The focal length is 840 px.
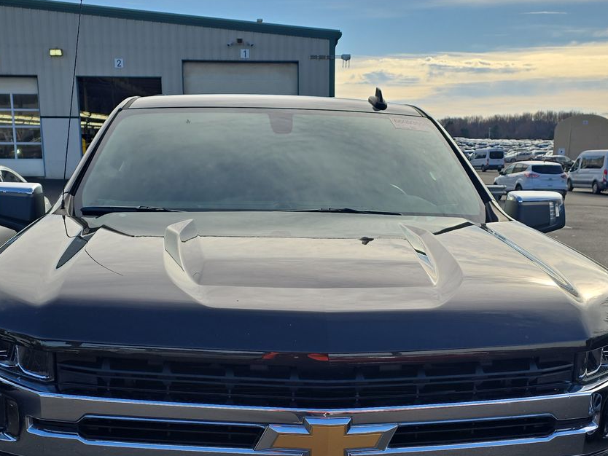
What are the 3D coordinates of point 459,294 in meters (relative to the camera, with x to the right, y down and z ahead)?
(0.39, 0.17, 2.10)

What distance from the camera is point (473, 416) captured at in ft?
6.35

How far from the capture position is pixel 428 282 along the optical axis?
7.23 ft

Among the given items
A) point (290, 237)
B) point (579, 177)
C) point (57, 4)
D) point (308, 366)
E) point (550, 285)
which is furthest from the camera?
point (579, 177)

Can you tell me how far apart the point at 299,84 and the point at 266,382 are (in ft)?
96.8

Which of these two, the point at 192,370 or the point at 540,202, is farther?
the point at 540,202

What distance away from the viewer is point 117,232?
8.79 feet

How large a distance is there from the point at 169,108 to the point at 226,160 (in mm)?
605

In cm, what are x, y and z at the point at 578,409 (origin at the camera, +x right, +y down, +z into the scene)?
(67, 44, 202)

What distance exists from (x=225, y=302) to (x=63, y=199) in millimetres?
1518

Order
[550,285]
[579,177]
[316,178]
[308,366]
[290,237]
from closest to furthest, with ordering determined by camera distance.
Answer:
[308,366]
[550,285]
[290,237]
[316,178]
[579,177]

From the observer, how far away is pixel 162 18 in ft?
98.3

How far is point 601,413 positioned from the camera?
6.79ft

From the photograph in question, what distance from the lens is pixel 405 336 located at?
6.32 ft

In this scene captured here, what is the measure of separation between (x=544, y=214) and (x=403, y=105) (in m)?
1.08

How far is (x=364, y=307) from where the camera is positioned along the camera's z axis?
6.54ft

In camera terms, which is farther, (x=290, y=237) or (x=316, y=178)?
(x=316, y=178)

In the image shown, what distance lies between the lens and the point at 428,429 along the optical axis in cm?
193

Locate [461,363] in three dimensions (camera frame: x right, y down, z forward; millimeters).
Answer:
(370, 317, 1945)

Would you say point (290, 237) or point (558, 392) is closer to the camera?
point (558, 392)

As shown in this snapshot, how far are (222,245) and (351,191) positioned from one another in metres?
0.96

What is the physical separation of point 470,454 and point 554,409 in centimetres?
24

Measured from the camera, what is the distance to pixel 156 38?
3004cm
